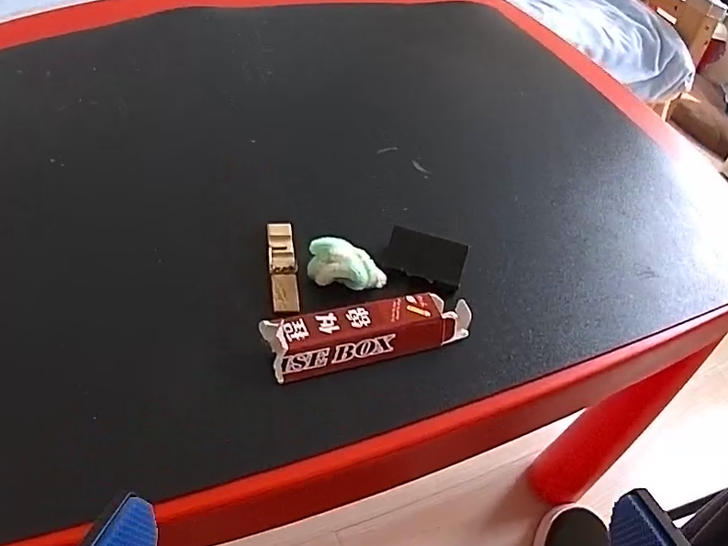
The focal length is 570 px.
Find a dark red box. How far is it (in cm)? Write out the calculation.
Location: (365, 337)
Endpoints: (361, 301), (374, 363)
Size in pixels = √((374 − 361)² + (363 − 301)²) = 63 px
True size ≈ 2.8 cm
Distance from the camera = focal length × true size / size in pixels = 570 × 2.8 / 63 = 25.3 cm
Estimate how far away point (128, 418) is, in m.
0.211
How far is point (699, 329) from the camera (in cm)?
31.7
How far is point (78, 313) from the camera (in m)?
0.235
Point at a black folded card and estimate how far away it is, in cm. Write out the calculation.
Location: (425, 254)
Endpoints: (389, 239), (462, 274)
Size in pixels = √((462 − 389)² + (274 − 239)²) = 81 px
True size ≈ 4.0 cm
Distance from the camera = focal length × true size / size in pixels = 570 × 4.0 / 81 = 28.1 cm
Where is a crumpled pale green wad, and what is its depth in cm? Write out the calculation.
Location: (345, 261)
Endpoints: (310, 259), (379, 268)
Size in pixels = √((379 − 310)² + (268 − 259)²) = 70 px
True size ≈ 3.3 cm
Distance from the camera = focal length × true size / size in pixels = 570 × 3.3 / 70 = 26.9 cm
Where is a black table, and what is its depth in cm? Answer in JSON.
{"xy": [56, 239], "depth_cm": 25.7}
